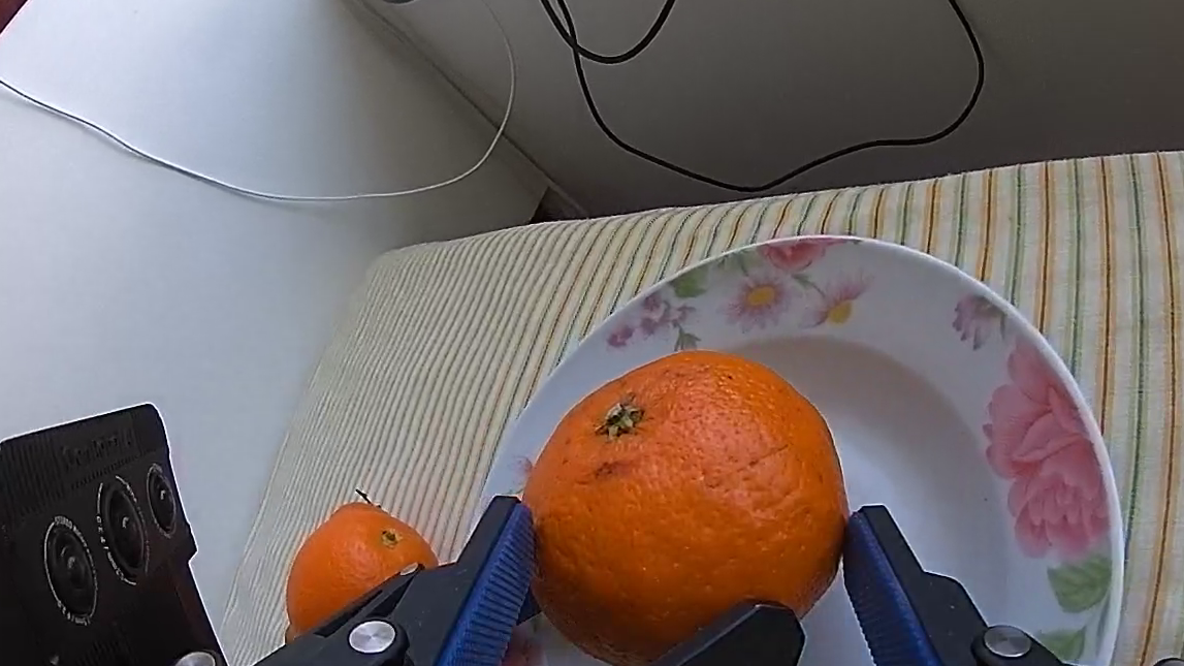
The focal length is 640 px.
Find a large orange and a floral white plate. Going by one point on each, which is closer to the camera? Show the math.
Large orange: pixel (686, 495), depth ≈ 10.1 cm
Floral white plate: pixel (956, 415), depth ≈ 13.4 cm
Compare the depths: 10.1 < 13.4
Closer: large orange
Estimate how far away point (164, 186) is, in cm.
33.1
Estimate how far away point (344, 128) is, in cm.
44.2
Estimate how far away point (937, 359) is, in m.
0.14
